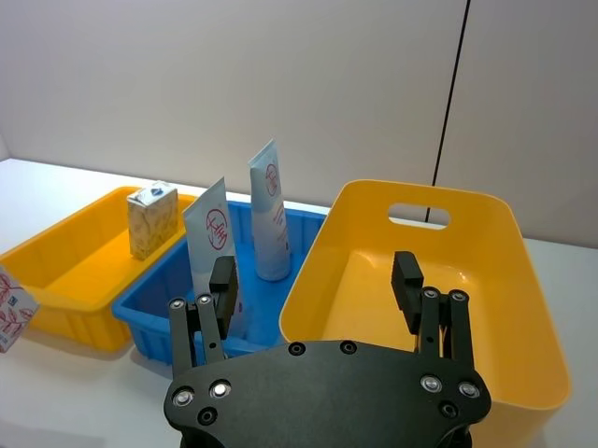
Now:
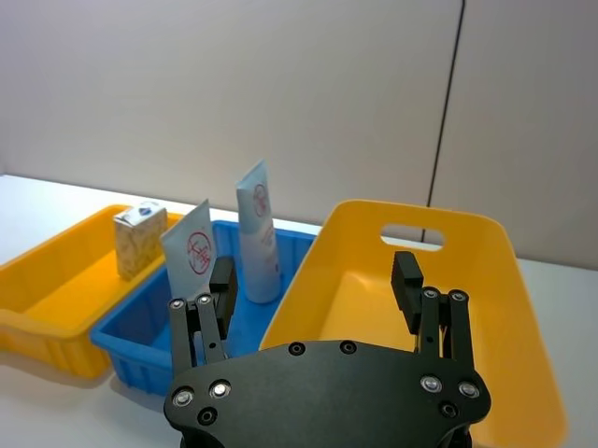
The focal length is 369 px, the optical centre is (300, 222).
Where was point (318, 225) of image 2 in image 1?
[326, 206]
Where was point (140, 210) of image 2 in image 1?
[152, 191]
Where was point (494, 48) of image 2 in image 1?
[503, 27]
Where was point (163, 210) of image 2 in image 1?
[174, 191]
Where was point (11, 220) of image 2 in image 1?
[22, 202]
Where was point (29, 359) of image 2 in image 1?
[51, 334]
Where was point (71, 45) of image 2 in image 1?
[76, 25]
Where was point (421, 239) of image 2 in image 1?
[427, 218]
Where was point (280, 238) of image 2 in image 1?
[290, 218]
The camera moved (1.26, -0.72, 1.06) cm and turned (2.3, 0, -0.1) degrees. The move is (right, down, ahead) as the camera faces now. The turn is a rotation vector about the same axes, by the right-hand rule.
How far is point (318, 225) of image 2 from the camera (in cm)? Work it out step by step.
Same point in image 1: (326, 206)
Lens distortion: small
Without the rotation = (326, 206) rotated by (-2.3, 0, 0.1) degrees = (326, 221)
Parallax in x = 326 - 318 = 8 px, too small to triangulate
Depth ~ 66.2 cm
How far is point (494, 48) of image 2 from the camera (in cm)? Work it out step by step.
Same point in image 1: (503, 27)
Lens distortion: small
Without the rotation = (503, 27) rotated by (-2.3, 0, 0.1) degrees = (499, 46)
Parallax in x = 499 - 494 = 5 px, too small to triangulate
Depth ~ 47.4 cm
